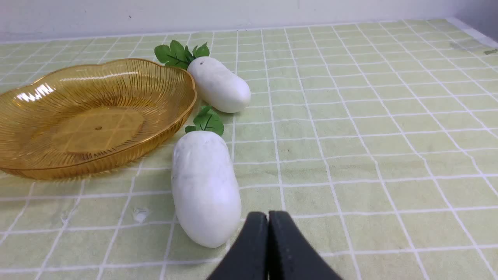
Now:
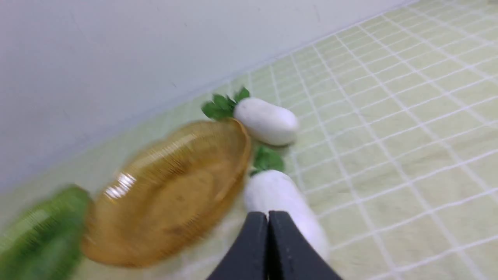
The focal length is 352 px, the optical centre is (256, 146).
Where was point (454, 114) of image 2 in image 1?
[390, 136]
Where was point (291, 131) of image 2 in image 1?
[241, 102]
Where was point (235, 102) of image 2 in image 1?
[192, 56]
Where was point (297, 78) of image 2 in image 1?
[260, 55]
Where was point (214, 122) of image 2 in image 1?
[164, 68]
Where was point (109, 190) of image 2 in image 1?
[19, 93]
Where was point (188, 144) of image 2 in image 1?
[126, 79]
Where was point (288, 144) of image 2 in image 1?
[233, 114]
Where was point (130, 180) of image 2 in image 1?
[47, 91]
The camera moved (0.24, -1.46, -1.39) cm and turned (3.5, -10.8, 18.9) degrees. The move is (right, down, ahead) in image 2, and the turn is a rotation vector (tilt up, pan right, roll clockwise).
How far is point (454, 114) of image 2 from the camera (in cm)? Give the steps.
Same point in image 1: (390, 136)
Lens distortion: small
Without the rotation = (390, 136) rotated by (-3.5, 10.8, -18.9) degrees = (463, 99)
Disparity in y = 99 - 114 = -15 px
Pixels from centre = 99 - 146 = -47 px
Depth = (focal length × move down - pixels from centre × move ahead) / disparity = (352 × (-1.46) - (-47) × (-1.39)) / (-15) = (-513.92 - 65.33) / (-15) = -579.25 / (-15) = 38.6 cm
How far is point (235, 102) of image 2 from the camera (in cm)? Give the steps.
Same point in image 1: (192, 56)
Lens distortion: small
Without the rotation = (192, 56) rotated by (-3.5, 10.8, -18.9) degrees = (237, 94)
Disparity in y = 94 - 102 = -8 px, too small to triangulate
Depth by eye ≈ 55.0 cm
